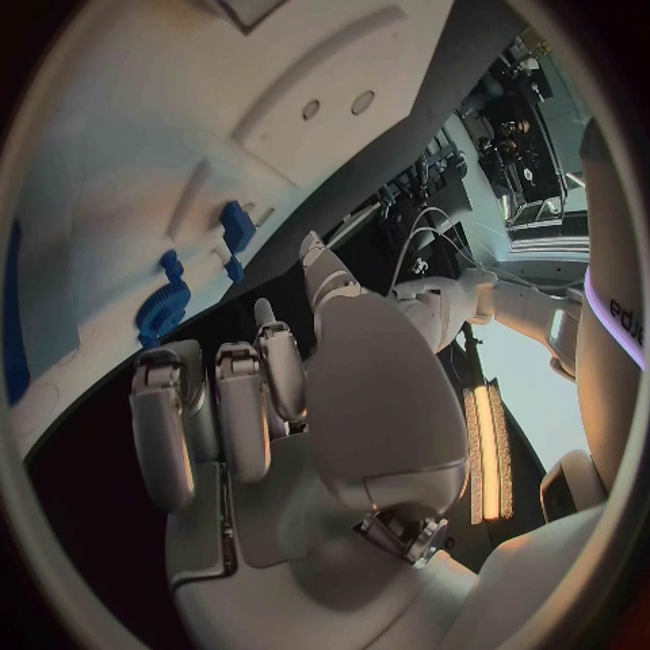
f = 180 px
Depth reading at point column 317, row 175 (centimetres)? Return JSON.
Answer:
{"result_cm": 17.1}
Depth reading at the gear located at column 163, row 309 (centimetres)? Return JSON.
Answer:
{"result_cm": 13.4}
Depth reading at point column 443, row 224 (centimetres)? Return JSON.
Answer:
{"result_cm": 111.6}
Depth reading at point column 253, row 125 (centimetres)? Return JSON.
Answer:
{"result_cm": 6.9}
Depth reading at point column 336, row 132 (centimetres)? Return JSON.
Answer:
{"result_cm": 11.7}
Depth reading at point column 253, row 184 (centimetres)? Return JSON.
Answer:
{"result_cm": 11.7}
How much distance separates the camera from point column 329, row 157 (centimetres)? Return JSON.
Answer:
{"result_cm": 15.2}
